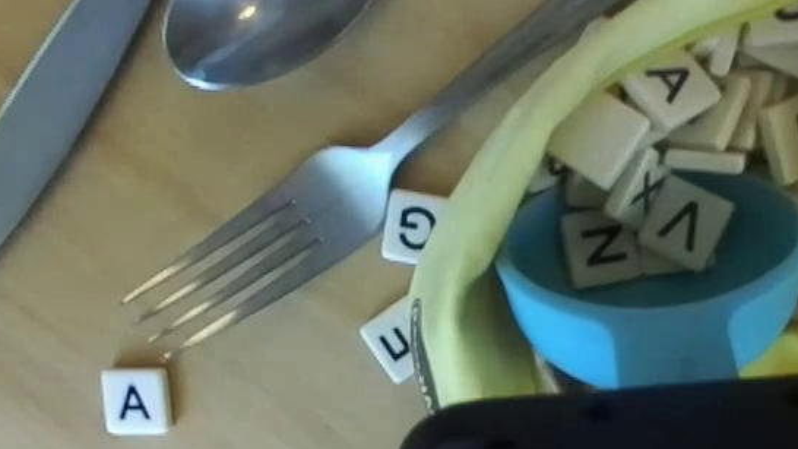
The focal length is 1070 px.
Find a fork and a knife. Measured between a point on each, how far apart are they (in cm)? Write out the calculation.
Fork: pixel (309, 224), depth ≈ 29.6 cm
Knife: pixel (29, 141), depth ≈ 30.2 cm
Difference across the image ≈ 8.3 cm
Depth difference = 30.2 - 29.6 = 0.6 cm
Straight-line distance = √(difference across the image² + depth difference²) = √(8.3² + 0.6²) = 8.3 cm
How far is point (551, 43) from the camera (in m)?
0.277
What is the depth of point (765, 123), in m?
0.253
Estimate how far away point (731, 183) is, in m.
0.251
